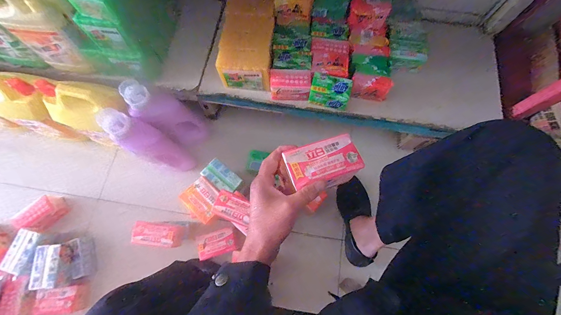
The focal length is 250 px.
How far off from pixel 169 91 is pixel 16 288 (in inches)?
27.38

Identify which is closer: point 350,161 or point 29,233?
point 350,161

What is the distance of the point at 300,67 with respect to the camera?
2.254 ft

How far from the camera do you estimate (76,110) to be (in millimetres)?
664

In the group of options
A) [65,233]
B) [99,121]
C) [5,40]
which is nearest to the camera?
[99,121]

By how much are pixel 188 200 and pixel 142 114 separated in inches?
9.99

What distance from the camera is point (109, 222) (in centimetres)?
83.0

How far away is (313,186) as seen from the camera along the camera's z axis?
0.33m

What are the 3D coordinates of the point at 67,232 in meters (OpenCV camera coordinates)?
(-0.656, 0.229, 0.775)

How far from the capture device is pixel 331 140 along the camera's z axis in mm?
369

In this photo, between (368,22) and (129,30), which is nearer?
(129,30)

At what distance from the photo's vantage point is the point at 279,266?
2.409 ft

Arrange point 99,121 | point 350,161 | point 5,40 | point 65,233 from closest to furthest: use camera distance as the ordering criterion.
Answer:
point 350,161, point 99,121, point 5,40, point 65,233

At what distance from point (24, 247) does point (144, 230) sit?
1.033 feet

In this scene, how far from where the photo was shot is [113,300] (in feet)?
1.04

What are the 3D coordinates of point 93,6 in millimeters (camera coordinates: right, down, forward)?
(-400, -325, 540)

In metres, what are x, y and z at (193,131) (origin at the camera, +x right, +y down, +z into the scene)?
(-0.267, -0.079, 0.769)

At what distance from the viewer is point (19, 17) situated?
0.58m

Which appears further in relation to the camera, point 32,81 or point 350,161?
point 32,81

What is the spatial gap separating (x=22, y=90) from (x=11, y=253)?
16.74 inches

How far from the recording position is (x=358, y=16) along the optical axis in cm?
69.0

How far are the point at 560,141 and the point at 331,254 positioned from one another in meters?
0.65

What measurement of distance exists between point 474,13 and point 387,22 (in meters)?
0.30
